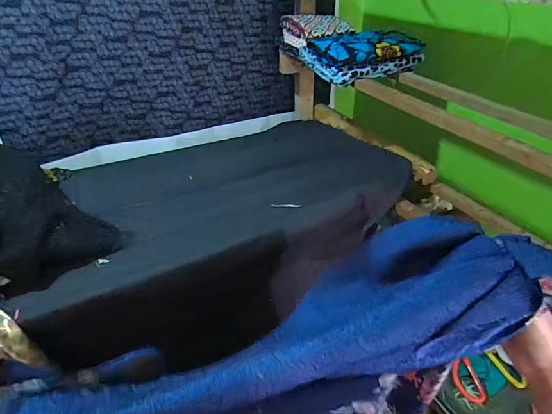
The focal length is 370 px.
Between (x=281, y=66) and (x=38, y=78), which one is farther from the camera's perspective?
(x=281, y=66)

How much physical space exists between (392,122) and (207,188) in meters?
0.73

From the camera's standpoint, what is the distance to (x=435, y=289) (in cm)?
31.0

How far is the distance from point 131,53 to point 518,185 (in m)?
1.12

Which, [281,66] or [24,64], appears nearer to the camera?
[24,64]

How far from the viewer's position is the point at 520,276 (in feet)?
1.05

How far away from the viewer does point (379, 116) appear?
53.36 inches

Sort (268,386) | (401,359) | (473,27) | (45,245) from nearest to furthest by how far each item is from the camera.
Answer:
(268,386) → (401,359) → (45,245) → (473,27)

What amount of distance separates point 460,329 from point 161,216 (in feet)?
2.65

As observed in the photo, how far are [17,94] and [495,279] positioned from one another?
1.09m

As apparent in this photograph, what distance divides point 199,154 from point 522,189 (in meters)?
0.88

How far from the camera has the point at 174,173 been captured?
98.1cm

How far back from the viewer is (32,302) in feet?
2.00

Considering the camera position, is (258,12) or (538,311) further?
(258,12)

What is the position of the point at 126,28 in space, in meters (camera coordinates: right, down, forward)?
(-0.391, -0.471, 0.989)

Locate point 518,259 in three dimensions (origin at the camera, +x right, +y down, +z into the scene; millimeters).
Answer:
(228, 49, 330)

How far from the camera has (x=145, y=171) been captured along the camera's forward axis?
37.64 inches

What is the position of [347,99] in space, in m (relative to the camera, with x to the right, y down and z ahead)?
(0.283, -0.423, 1.425)

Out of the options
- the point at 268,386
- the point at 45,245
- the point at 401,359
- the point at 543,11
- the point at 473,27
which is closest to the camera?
the point at 268,386

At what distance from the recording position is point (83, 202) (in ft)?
2.92

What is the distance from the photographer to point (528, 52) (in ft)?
3.33

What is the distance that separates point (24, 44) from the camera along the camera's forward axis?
2.975 ft

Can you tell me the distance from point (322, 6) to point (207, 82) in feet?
1.42
